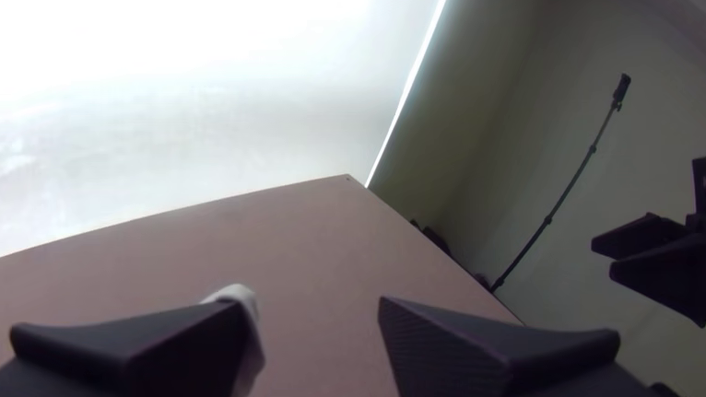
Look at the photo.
the surface at x=491, y=239 camera depth = 176.6 centimetres
distance camera to the surface at x=276, y=318 = 35.1 centimetres
the surface at x=140, y=210 distance to camera = 48.8 centimetres
the surface at x=537, y=233 camera range = 114.1 centimetres
farther from viewpoint the surface at x=498, y=227 vs the surface at x=300, y=84 = The surface at x=498, y=227
